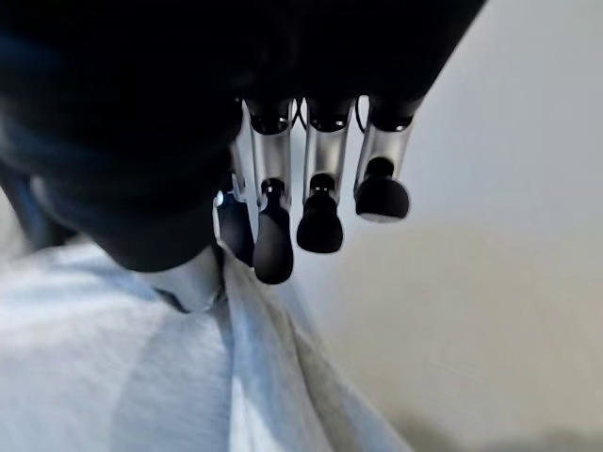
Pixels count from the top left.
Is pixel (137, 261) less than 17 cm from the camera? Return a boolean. True
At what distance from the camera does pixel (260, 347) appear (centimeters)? 9.5
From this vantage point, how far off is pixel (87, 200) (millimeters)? 55
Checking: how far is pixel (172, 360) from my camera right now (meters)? 0.112
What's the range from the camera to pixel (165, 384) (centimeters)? 10.9
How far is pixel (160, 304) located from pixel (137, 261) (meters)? 0.057
